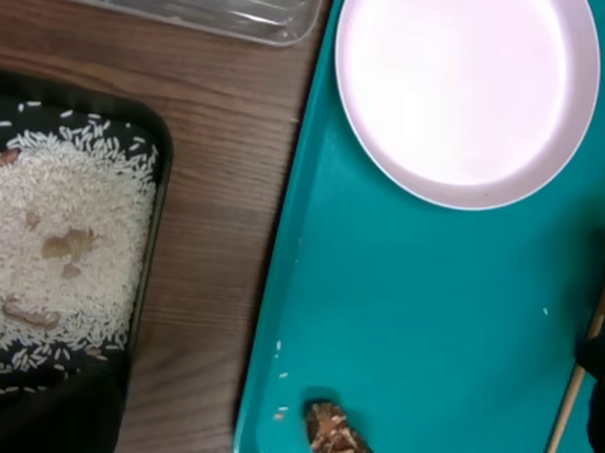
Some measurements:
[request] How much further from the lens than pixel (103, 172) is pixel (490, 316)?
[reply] 54 mm
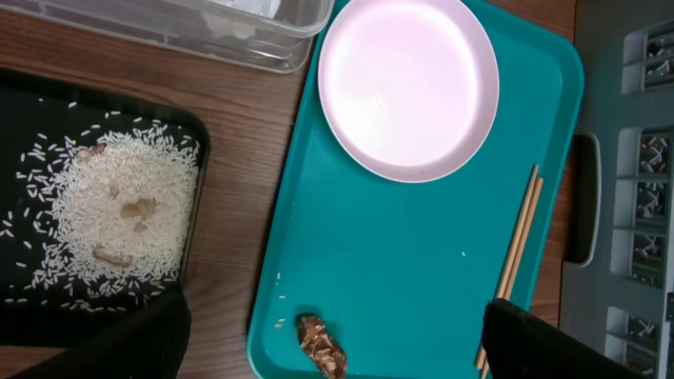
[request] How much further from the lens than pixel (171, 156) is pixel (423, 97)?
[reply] 57 mm
